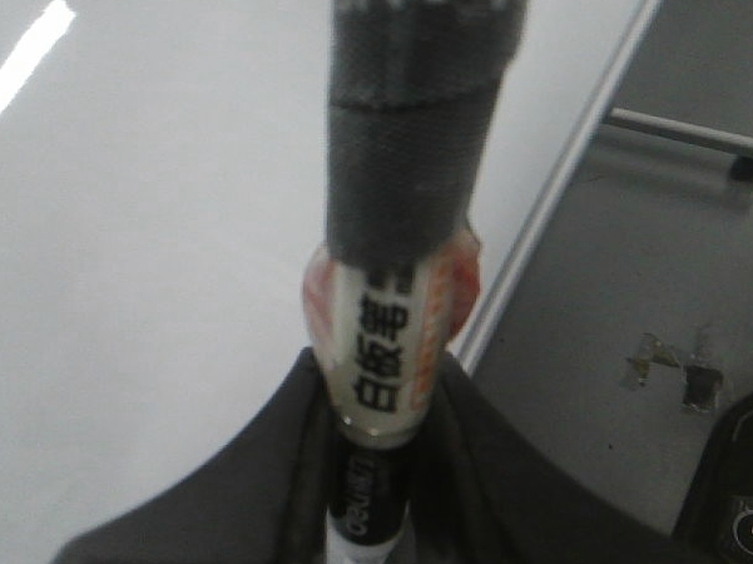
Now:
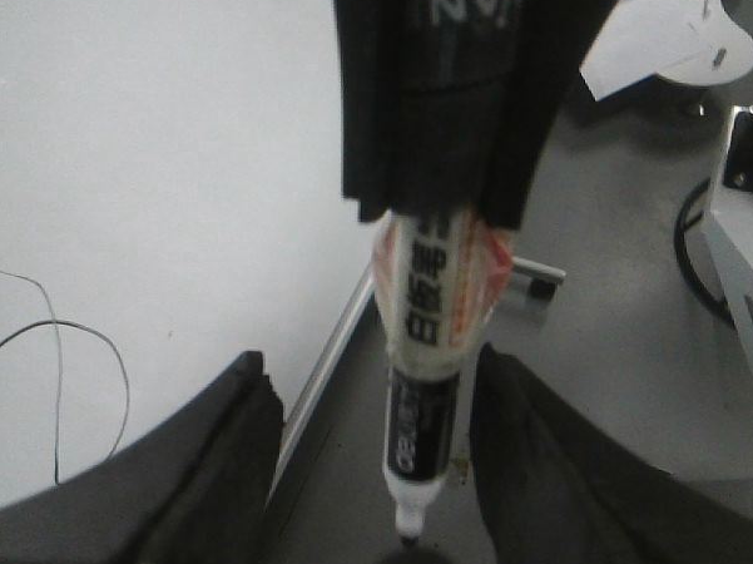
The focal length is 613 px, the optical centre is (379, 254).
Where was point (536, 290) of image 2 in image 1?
[741, 170]
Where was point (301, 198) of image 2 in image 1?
hidden
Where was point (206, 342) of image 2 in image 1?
hidden
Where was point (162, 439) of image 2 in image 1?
on the gripper
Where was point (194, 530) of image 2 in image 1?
on the gripper
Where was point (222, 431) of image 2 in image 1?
on the gripper
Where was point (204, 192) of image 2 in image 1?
hidden
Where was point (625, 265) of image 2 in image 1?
out of view
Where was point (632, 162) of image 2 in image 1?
out of view
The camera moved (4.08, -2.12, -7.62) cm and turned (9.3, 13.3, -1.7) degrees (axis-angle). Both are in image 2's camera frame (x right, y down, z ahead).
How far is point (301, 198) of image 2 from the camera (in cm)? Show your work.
Same point in image 1: hidden, so can't triangulate
Estimated depth ≈ 47.8 cm
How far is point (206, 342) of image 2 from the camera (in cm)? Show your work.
Same point in image 1: hidden, so can't triangulate
Estimated depth ≈ 42.1 cm
